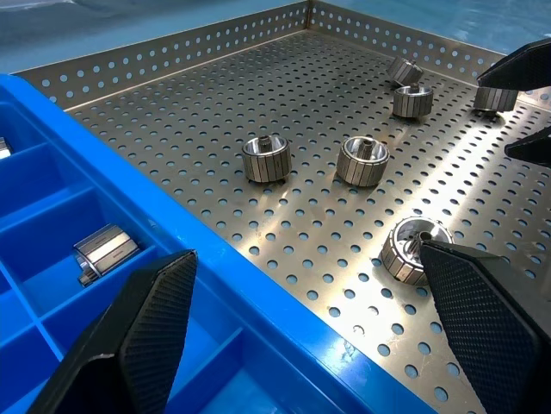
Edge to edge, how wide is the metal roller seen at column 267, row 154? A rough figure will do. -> Around 36 millimetres, I'd say.
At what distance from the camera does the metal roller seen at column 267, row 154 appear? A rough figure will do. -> It's about 250 millimetres away.
